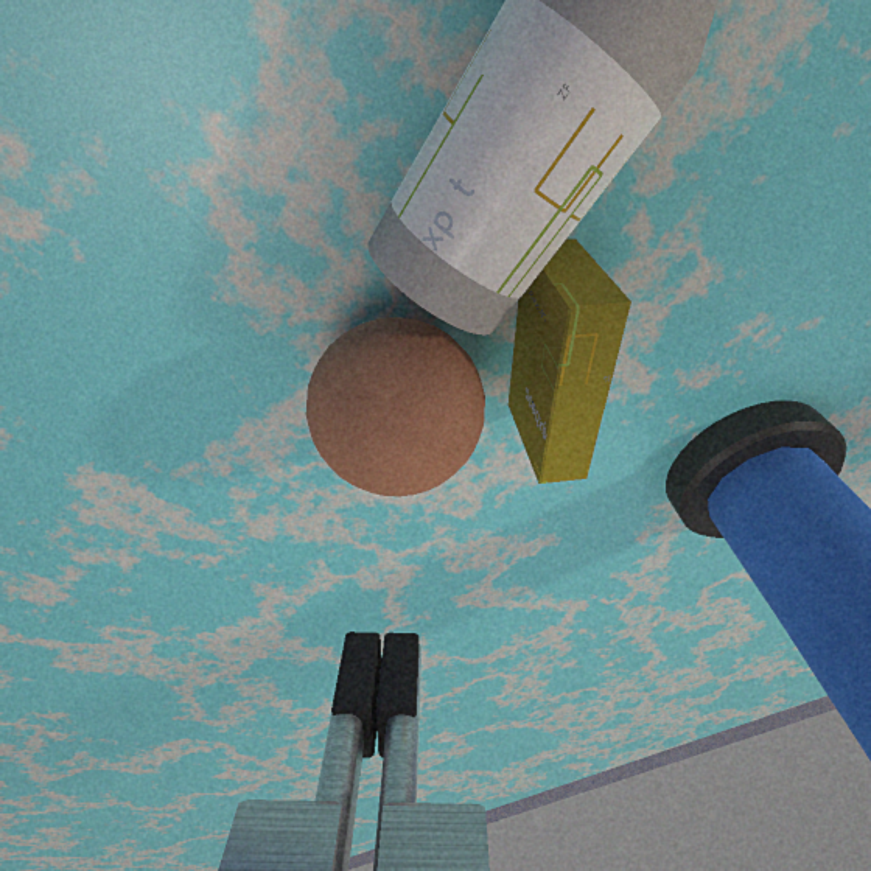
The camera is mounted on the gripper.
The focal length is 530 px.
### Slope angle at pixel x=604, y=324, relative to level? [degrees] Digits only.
0

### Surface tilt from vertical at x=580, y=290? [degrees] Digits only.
0

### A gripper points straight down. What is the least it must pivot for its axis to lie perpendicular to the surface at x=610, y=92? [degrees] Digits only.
1

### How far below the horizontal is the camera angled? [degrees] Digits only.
48

